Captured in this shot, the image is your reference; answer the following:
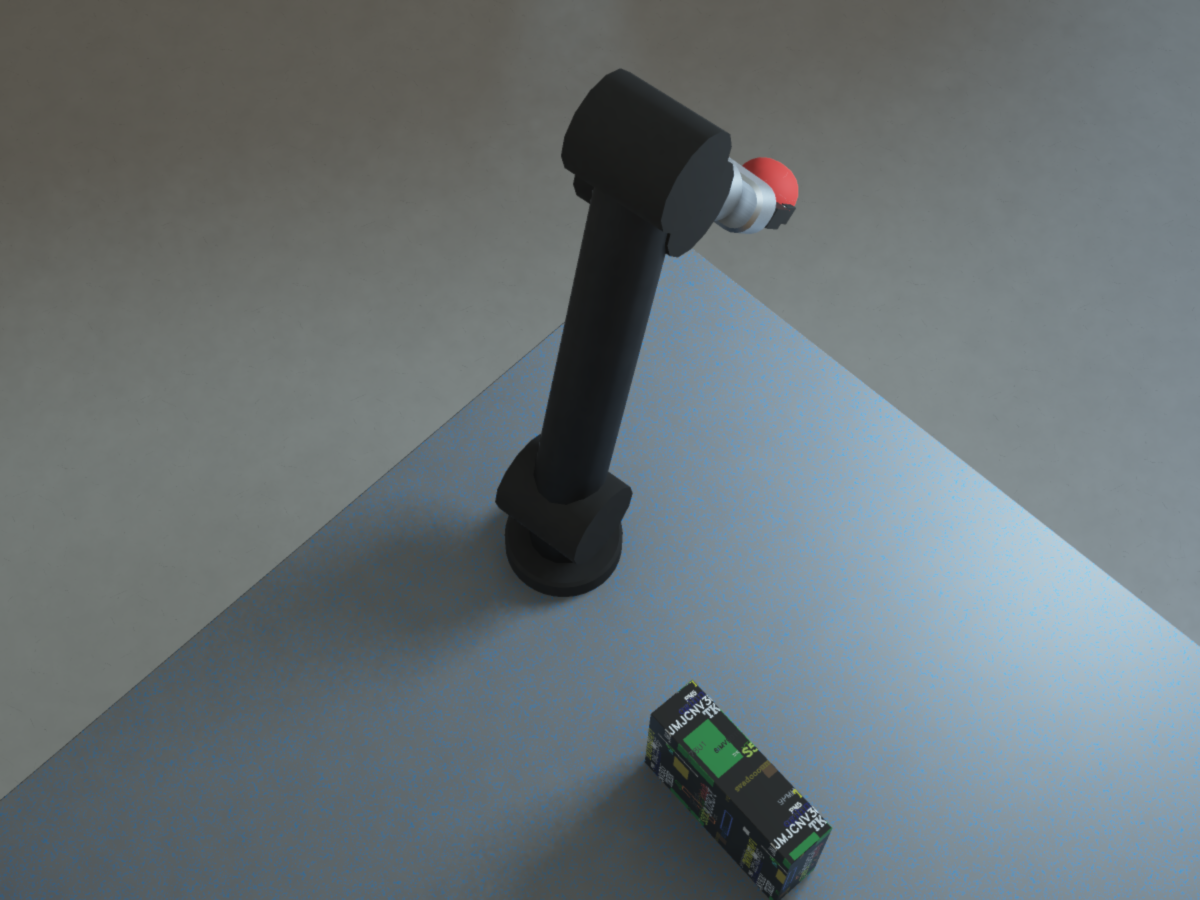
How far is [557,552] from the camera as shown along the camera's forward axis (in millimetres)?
2080

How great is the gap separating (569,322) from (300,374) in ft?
5.31

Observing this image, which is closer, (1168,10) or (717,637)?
(717,637)

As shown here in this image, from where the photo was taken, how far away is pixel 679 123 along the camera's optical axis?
1594 millimetres

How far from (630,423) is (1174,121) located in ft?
6.38

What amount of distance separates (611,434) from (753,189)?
30.1 cm

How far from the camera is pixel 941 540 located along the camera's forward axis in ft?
7.12

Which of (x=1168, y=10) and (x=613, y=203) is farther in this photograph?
(x=1168, y=10)

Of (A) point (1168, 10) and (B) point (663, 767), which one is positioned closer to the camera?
(B) point (663, 767)

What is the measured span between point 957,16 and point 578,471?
2230mm

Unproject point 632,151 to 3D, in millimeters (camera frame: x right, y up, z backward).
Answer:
(29, 268, -1593)

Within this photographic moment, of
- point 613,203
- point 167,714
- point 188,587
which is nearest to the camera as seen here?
point 613,203

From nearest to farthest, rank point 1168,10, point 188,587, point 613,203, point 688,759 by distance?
point 613,203 < point 688,759 < point 188,587 < point 1168,10

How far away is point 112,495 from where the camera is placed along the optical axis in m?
3.20

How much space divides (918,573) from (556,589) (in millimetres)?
439

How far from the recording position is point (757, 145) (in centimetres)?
361.9

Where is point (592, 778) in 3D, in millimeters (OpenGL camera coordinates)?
(-9, -372, -2013)

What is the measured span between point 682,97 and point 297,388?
1.02 meters

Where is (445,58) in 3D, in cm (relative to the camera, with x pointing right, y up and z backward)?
(-32.3, 81.9, -371.5)

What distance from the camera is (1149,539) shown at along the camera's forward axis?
3.20 metres

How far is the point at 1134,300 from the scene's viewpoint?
3452 millimetres

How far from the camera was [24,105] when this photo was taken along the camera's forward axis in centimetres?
363.2

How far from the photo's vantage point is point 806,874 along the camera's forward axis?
1.95m
